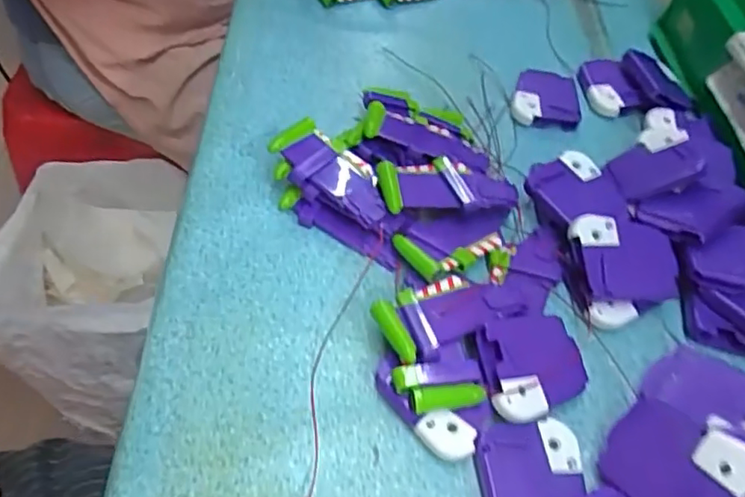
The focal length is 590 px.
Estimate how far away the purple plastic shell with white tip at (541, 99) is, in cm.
47.3
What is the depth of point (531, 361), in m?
0.316
